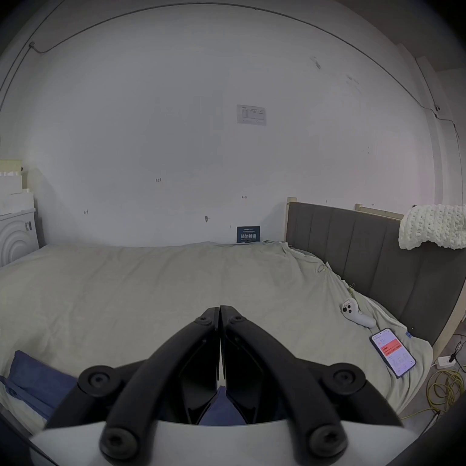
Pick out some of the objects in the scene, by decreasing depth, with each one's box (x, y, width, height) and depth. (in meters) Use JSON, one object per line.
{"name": "dark blue sign", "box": [237, 226, 23, 17], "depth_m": 1.273}
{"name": "white game controller", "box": [341, 298, 35, 30], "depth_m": 0.398}

